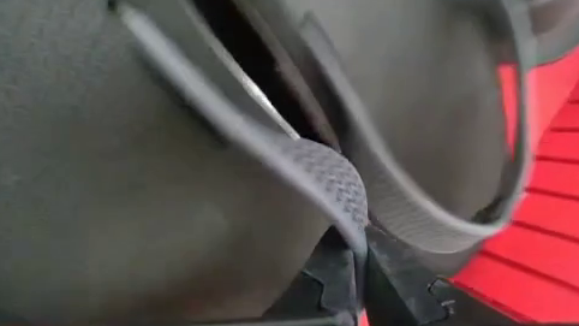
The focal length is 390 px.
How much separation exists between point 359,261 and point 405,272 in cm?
1.3

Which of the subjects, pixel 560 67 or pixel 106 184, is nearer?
pixel 106 184

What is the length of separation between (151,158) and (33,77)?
3.5 centimetres

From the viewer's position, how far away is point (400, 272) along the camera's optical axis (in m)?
0.074

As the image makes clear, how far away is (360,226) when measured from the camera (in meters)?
0.098

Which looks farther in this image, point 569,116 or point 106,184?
point 569,116

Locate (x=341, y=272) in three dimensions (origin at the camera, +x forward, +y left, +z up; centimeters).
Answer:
(7.5, -1.0, -2.1)

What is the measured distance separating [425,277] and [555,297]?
0.709 feet

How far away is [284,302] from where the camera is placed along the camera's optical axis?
0.211ft

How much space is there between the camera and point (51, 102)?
0.107m

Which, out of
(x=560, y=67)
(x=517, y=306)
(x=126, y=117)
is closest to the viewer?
(x=126, y=117)

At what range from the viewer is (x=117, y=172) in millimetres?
117

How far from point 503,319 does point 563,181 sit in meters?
0.269

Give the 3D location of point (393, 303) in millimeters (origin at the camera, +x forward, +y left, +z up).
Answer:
(71, -20, -26)

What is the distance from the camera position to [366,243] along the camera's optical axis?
91 millimetres

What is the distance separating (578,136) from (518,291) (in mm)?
132

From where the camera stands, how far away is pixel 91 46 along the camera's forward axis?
106 millimetres

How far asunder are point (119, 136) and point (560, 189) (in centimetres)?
28.8

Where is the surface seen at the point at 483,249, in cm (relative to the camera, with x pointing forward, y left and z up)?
(28.5, -14.9, -6.6)

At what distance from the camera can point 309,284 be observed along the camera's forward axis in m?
0.071

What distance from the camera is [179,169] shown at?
12.2cm

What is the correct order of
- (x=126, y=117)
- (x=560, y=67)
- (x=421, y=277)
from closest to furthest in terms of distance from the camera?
(x=421, y=277), (x=126, y=117), (x=560, y=67)
